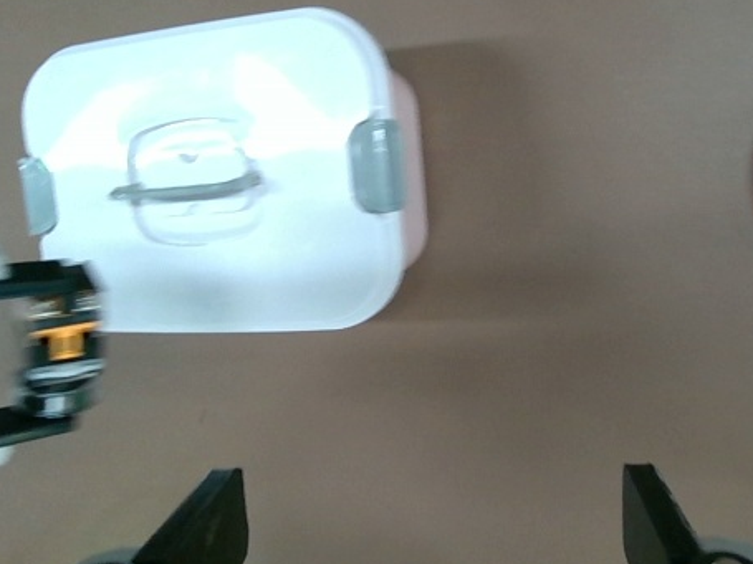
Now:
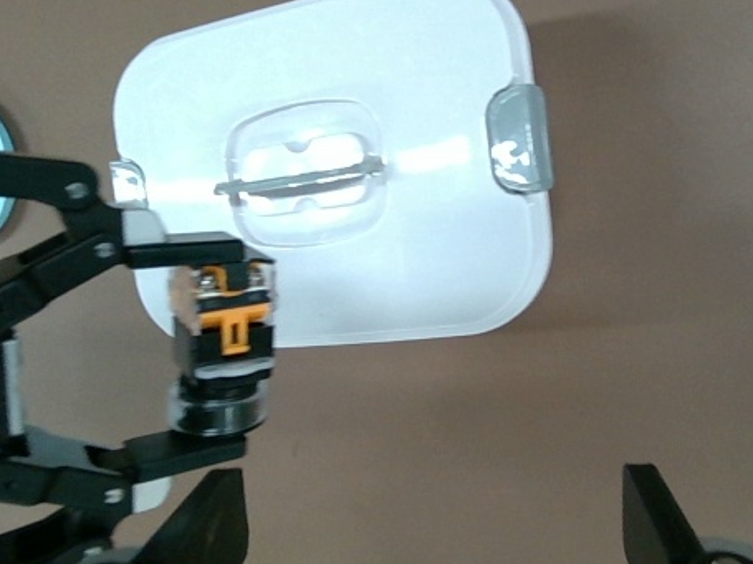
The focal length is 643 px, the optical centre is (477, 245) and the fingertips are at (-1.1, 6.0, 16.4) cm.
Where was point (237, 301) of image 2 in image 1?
[70, 320]
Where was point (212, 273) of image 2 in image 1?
[53, 297]
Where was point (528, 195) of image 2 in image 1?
[383, 214]
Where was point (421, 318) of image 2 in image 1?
[290, 313]
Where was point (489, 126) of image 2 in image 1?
[350, 153]
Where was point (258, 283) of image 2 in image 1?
[94, 303]
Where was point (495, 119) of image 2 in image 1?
[355, 148]
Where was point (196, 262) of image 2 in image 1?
[36, 291]
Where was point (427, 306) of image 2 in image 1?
[296, 304]
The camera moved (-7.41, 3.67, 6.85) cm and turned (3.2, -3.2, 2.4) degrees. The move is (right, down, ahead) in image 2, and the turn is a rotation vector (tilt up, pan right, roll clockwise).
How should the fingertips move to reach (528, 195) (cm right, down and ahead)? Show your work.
In image 1: (383, 214)
Lens distortion: small
Corrected for the turn = (383, 214) rotated by (-3.2, 3.2, -2.4) degrees = (419, 253)
Parallax in x = 419 - 528 = -109 px
Pixels from centre = 419 - 477 = -58 px
Depth = (focal length * move right - pixels from centre * move ahead) / parallax = (643 * (-7.41) - (-58) * 6.85) / (-109) = (-4764.63 - (-397.3)) / (-109) = -4367.33 / (-109) = 40.1 cm
Right of the camera = (x - centre x) * depth / focal length = (528 - 477) * 40.1 / 643 = 3.2 cm
Down from the camera = (y - centre y) * depth / focal length = (195 - 245) * 40.1 / 643 = -3.1 cm
Offset = (right, down, depth) - fingertips = (3.2, -3.1, 40.1) - (-1.1, 6.0, 16.4) = (4.3, -9.1, 23.7) cm
Would closing now pinch that exact spot? no
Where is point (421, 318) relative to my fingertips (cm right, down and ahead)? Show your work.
In image 1: (290, 313)
Lens distortion: small
Corrected for the turn = (290, 313) rotated by (-3.2, 3.2, -2.4) degrees = (331, 355)
Parallax in x = 331 - 421 = -90 px
Pixels from centre = 331 - 477 = -146 px
Depth = (focal length * move right - pixels from centre * move ahead) / parallax = (643 * (-7.41) - (-146) * 6.85) / (-90) = (-4764.63 - (-1000.1)) / (-90) = -3764.53 / (-90) = 41.8 cm
Right of the camera = (x - centre x) * depth / focal length = (421 - 477) * 41.8 / 643 = -3.6 cm
Down from the camera = (y - centre y) * depth / focal length = (318 - 245) * 41.8 / 643 = 4.7 cm
Offset = (right, down, depth) - fingertips = (-3.6, 4.7, 41.8) - (-1.1, 6.0, 16.4) = (-2.5, -1.3, 25.4) cm
Would closing now pinch that exact spot? no
